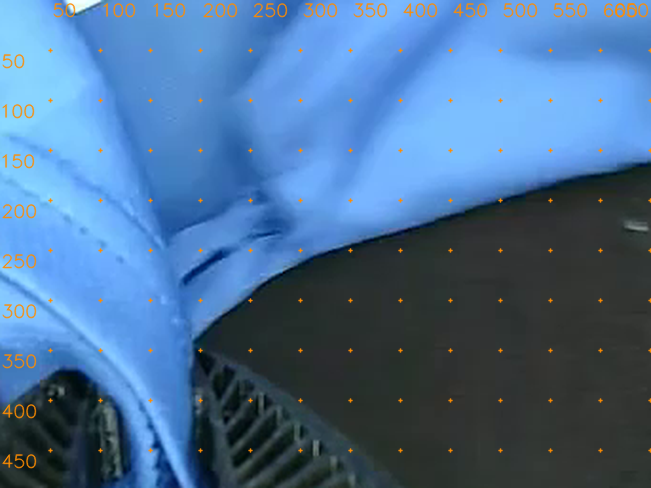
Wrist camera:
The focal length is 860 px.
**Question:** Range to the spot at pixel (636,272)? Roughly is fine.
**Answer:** Approximately 24 cm.

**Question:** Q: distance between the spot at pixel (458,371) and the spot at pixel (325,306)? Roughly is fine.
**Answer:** Approximately 4 cm.

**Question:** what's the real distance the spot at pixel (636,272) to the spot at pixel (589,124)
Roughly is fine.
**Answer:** Approximately 5 cm.

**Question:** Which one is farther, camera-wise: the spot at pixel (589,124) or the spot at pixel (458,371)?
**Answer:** The spot at pixel (458,371).

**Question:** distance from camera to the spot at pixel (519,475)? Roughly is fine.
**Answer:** Approximately 26 cm.

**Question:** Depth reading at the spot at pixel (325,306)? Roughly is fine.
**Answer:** Approximately 24 cm.

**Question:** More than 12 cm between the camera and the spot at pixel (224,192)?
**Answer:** Yes.

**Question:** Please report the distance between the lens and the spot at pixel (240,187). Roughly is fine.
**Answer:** Approximately 20 cm.

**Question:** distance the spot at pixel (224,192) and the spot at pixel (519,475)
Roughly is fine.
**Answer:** Approximately 13 cm.

